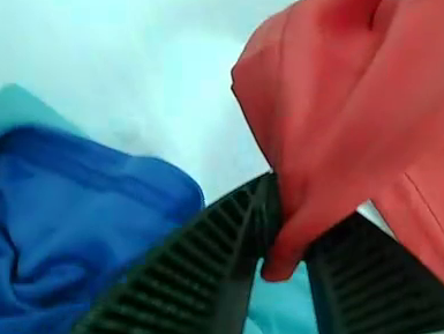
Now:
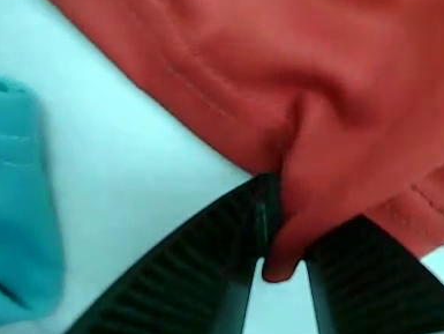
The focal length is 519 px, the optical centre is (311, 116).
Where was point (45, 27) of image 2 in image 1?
hidden
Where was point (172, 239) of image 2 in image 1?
on the gripper
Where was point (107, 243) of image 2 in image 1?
out of view
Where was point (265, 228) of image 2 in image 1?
on the gripper
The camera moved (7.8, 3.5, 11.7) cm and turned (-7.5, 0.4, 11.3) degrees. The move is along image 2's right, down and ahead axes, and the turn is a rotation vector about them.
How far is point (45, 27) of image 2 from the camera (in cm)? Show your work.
Match in image 1: hidden, so can't triangulate
Depth ≈ 11.1 cm
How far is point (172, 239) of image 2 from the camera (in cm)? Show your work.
Match in image 1: it moves with the camera, so can't triangulate
Depth ≈ 10.1 cm
